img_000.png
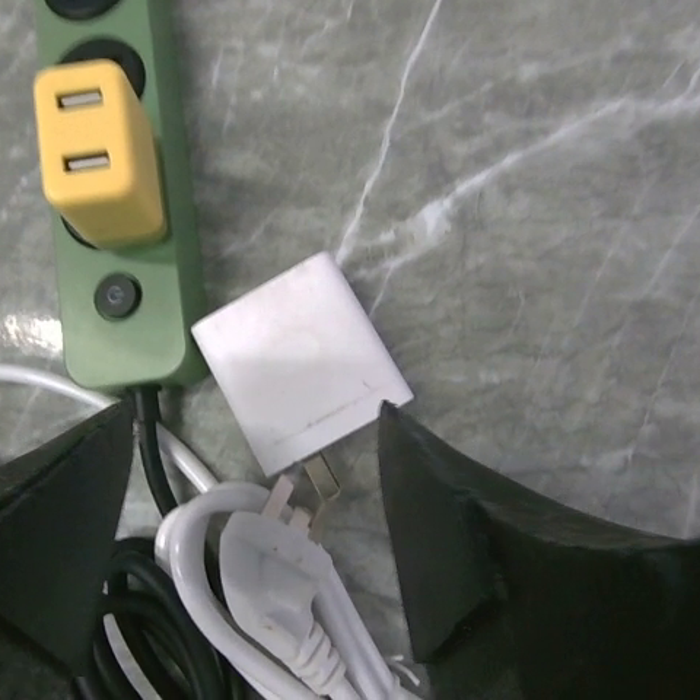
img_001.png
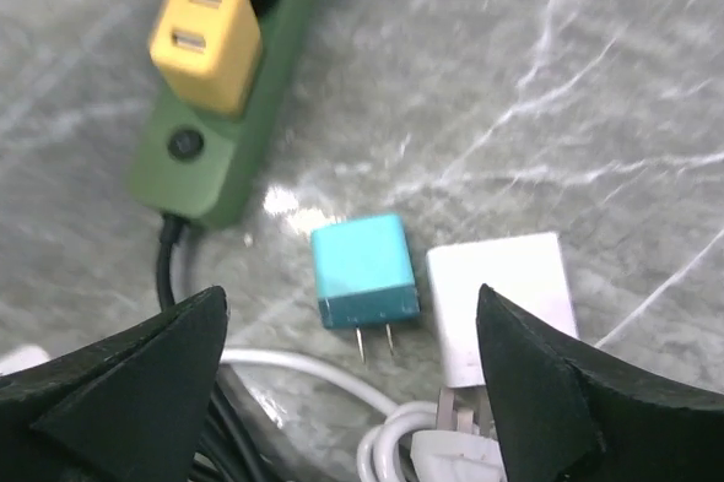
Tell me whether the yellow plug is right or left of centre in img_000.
left
